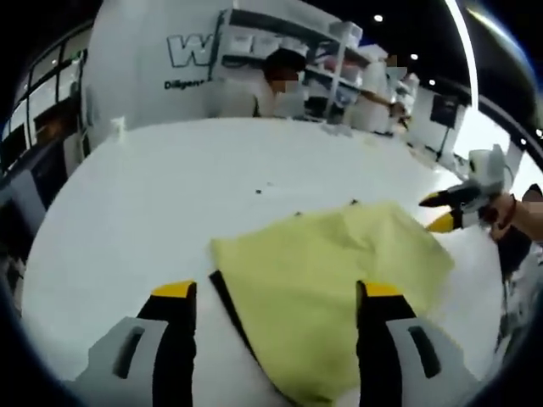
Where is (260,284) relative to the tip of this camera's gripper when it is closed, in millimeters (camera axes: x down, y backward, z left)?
(29, -41, 12)

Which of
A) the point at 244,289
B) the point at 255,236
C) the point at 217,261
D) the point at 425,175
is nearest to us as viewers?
the point at 244,289

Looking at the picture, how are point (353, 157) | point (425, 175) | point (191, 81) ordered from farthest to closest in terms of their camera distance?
point (191, 81), point (425, 175), point (353, 157)

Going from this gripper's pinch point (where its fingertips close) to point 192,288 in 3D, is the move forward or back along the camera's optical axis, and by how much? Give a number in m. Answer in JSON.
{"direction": "back", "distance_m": 0.035}

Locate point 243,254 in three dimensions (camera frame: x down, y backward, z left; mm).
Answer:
(57, -194, 36)

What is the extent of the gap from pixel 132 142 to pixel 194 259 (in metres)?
0.53

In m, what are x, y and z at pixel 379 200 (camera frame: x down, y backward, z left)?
(-0.007, -0.350, -0.230)

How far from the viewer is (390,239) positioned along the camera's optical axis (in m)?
0.25

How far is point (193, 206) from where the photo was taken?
9.78 inches

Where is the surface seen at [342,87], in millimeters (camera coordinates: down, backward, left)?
(-1805, -2246, -1045)

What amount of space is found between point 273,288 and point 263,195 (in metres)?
0.17

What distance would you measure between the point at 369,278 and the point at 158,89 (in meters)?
2.50

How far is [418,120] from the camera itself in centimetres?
308.6

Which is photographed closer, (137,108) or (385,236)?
(385,236)

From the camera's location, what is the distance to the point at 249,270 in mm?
176

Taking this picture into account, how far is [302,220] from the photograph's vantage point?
25.2cm

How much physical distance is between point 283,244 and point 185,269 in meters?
0.12

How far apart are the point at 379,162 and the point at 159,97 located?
2.35 m

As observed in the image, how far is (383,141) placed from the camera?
1.03 meters

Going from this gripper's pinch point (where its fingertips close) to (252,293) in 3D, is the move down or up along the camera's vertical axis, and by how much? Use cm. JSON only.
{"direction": "down", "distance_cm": 3.5}

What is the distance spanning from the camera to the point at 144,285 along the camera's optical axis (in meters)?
0.14

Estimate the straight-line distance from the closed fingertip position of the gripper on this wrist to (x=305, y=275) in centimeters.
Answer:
7.3

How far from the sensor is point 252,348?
0.375ft

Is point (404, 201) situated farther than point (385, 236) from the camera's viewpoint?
Yes

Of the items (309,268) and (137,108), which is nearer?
(309,268)

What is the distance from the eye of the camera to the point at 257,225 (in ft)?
0.79

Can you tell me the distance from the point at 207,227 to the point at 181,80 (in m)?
2.35
